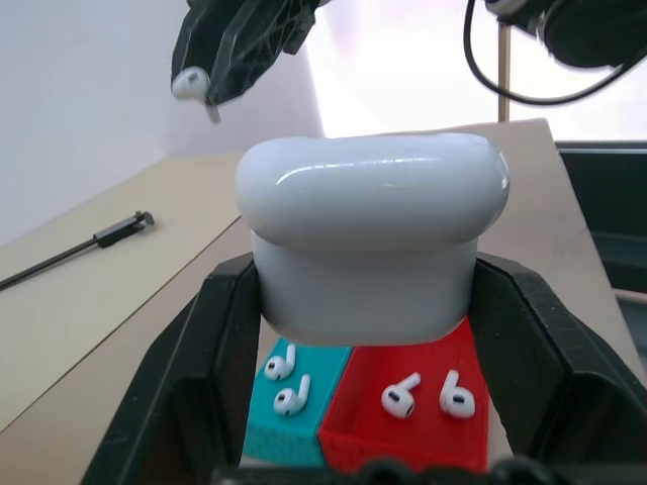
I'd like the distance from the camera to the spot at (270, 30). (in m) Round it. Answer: approximately 0.13 meters
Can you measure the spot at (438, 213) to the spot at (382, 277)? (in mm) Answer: approximately 20 millimeters
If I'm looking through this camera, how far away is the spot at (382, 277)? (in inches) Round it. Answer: approximately 3 inches
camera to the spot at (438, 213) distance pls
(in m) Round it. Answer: approximately 0.07 meters
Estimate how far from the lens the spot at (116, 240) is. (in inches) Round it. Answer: approximately 20 inches
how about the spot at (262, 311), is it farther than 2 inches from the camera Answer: yep
